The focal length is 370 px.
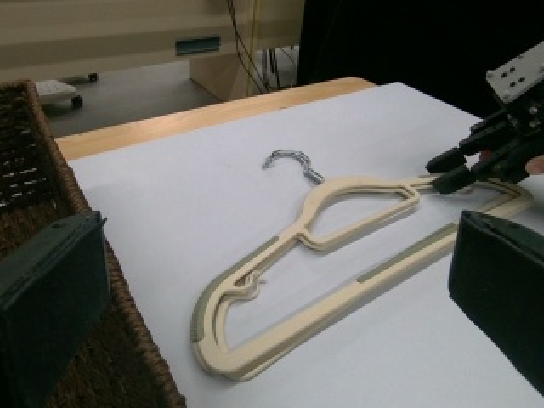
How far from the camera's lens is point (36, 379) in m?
0.061

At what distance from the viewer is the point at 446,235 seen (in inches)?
15.02

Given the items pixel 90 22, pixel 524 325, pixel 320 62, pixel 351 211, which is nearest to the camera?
pixel 524 325

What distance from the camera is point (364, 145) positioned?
1.684 feet

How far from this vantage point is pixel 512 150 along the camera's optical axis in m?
0.387

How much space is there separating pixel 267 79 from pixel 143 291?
5.949ft

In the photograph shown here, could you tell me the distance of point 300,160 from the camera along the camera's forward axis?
1.521ft

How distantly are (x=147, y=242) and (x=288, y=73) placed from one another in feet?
6.125

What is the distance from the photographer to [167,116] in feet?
1.823

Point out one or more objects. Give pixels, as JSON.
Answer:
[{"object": "hanger", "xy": [356, 211]}]

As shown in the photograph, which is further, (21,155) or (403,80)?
(403,80)

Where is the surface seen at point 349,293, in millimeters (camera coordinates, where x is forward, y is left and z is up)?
(310, -63, -74)

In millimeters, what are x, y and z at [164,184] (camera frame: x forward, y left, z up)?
(393, 118, 21)

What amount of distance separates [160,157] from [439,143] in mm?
383

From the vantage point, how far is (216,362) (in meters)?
0.243

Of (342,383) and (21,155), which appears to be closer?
(342,383)

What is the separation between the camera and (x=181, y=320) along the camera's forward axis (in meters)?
0.268

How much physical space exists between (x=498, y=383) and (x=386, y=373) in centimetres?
7.8
